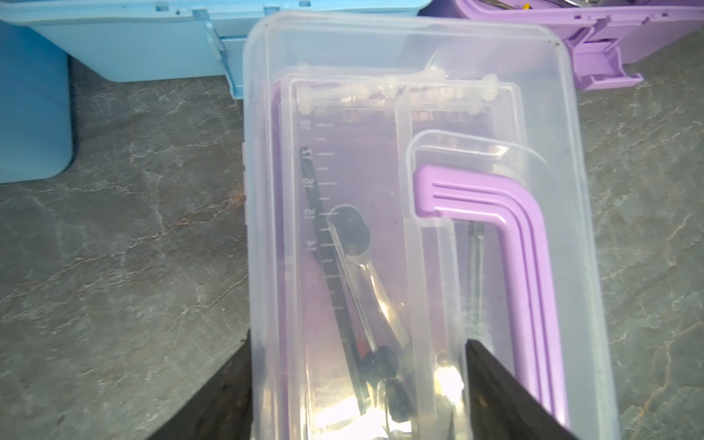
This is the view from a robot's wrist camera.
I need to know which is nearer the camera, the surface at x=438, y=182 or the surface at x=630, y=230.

surface at x=438, y=182

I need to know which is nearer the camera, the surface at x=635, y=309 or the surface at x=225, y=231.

surface at x=225, y=231

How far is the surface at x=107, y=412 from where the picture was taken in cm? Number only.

18.0

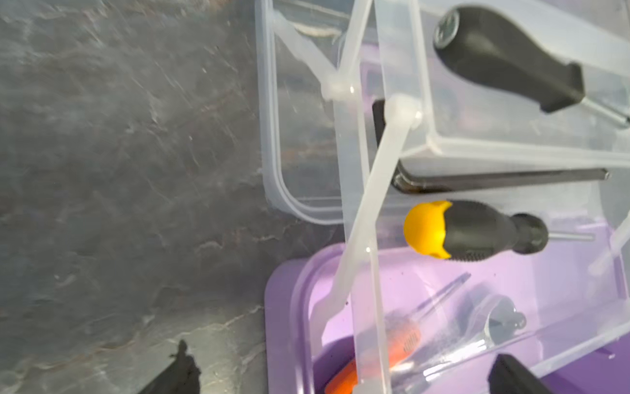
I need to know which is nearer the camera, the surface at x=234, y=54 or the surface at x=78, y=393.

surface at x=78, y=393

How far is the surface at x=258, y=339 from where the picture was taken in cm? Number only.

18.8

